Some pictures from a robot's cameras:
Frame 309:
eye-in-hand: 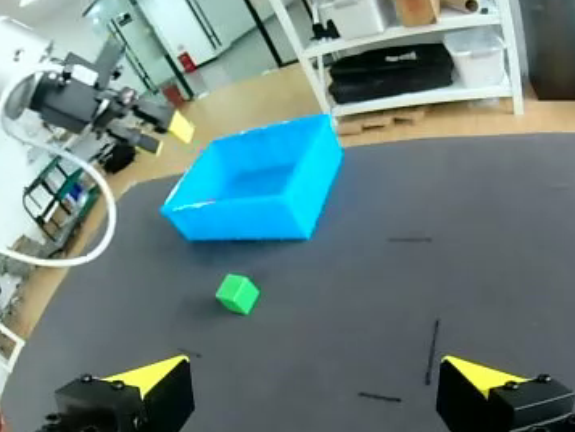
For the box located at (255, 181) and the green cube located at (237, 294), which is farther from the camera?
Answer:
For the box located at (255, 181) versus the green cube located at (237, 294), the deeper object is the box.
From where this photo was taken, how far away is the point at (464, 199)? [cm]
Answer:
Seen from the camera, the point at (464, 199) lies at a depth of 33.6 centimetres.
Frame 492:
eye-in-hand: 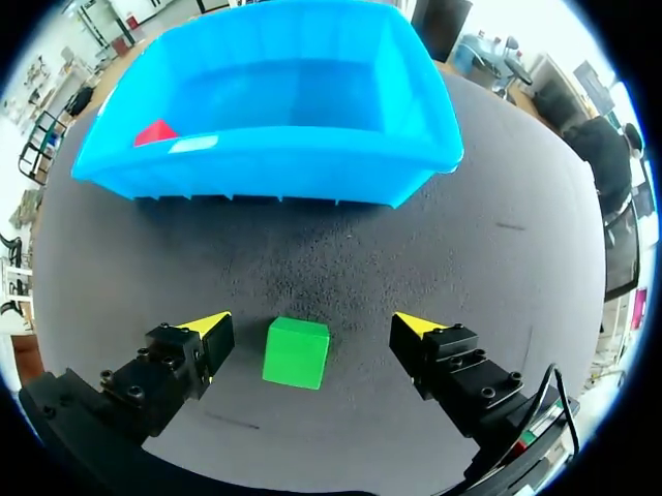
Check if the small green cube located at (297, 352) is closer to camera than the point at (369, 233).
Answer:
Yep
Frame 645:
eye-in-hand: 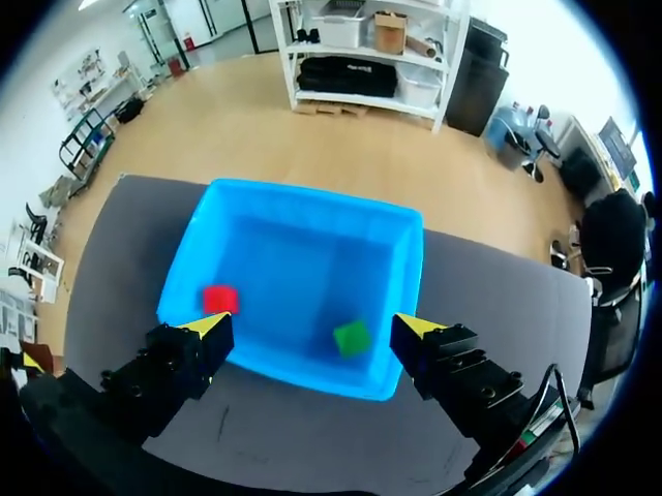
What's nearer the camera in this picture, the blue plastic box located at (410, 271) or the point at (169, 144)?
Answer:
Looking at the blue plastic box located at (410, 271) and the point at (169, 144), the camera sits closer to the blue plastic box located at (410, 271).
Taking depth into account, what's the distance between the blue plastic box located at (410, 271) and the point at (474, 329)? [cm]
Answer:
The 3D distance between the blue plastic box located at (410, 271) and the point at (474, 329) comes to 14.0 centimetres.
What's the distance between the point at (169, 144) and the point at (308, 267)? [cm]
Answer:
The actual distance between the point at (169, 144) and the point at (308, 267) is close to 209.1 centimetres.
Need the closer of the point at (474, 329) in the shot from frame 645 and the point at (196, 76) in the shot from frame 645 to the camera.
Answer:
Comparing the point at (474, 329) in the shot from frame 645 with the point at (196, 76) in the shot from frame 645, the nearer to the camera is the point at (474, 329) in the shot from frame 645.
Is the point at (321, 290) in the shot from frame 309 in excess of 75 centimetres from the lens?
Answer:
Nope
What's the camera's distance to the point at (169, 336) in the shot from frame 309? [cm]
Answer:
The point at (169, 336) in the shot from frame 309 is at a depth of 39.6 centimetres.
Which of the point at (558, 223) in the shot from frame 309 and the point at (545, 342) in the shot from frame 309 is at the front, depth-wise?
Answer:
Of the point at (545, 342) in the shot from frame 309 and the point at (558, 223) in the shot from frame 309, the one nearer the lens is the point at (545, 342) in the shot from frame 309.
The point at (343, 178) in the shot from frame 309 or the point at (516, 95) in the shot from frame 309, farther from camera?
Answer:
Between the point at (343, 178) in the shot from frame 309 and the point at (516, 95) in the shot from frame 309, the more distant from the lens is the point at (516, 95) in the shot from frame 309.
